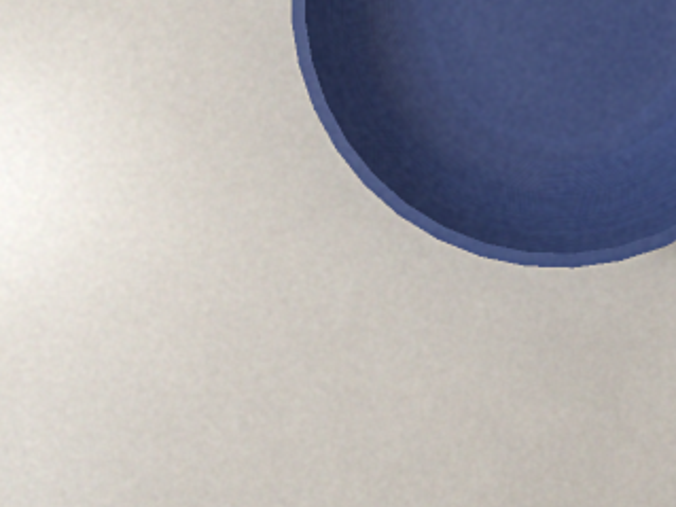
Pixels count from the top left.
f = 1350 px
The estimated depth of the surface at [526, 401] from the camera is 31.3cm.
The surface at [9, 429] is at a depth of 34.2cm.
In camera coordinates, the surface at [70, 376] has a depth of 33.7cm.
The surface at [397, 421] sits 32.1cm from the camera.
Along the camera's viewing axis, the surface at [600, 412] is 31.0cm out.
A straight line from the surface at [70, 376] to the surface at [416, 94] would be 11.1cm long.
